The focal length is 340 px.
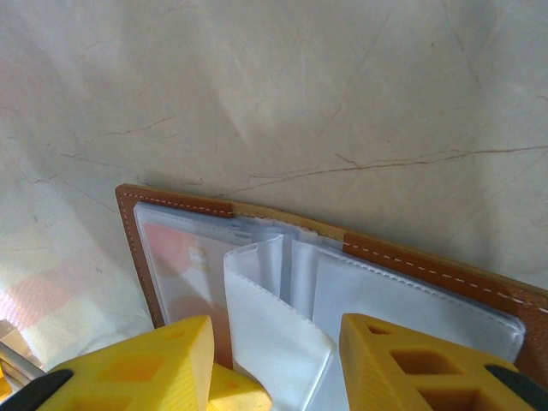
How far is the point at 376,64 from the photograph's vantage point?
83mm

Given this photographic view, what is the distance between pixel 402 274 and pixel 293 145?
4.9 cm

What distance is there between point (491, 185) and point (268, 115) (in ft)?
0.207

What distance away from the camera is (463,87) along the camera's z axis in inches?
3.00

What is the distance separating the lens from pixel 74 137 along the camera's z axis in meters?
0.160

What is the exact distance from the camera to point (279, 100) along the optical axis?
0.328 ft

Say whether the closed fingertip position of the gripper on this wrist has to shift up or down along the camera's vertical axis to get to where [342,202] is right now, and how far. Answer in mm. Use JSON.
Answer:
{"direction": "up", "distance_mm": 36}

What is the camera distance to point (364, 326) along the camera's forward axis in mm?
80

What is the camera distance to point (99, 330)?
0.778 feet

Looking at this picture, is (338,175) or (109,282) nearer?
(338,175)

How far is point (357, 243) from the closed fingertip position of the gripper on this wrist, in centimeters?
3.4

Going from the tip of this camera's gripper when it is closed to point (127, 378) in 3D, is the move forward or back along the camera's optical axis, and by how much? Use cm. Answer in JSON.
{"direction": "back", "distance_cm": 2.4}

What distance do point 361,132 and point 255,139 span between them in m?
0.035

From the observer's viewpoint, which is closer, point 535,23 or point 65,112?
point 535,23

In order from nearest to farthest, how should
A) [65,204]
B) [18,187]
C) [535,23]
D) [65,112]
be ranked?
[535,23], [65,112], [65,204], [18,187]

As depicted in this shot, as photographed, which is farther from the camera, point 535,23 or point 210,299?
point 210,299

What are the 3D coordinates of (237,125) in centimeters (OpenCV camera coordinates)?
(-1.1, -2.7, 11.1)

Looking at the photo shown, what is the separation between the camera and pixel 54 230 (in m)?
0.211

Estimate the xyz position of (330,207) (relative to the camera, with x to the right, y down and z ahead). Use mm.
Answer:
(19, 0, 105)

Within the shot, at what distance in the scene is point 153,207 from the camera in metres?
0.134

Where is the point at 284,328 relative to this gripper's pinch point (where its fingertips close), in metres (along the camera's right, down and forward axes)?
(0.003, 0.004, 0.016)

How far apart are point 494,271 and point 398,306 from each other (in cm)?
2.6

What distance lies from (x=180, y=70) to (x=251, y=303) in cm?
8.2

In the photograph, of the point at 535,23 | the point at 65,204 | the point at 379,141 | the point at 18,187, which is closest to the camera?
the point at 535,23

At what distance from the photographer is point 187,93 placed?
4.57 inches

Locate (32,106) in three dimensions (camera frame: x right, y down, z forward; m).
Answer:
(-0.120, -0.051, 0.168)

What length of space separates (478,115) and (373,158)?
0.026 metres
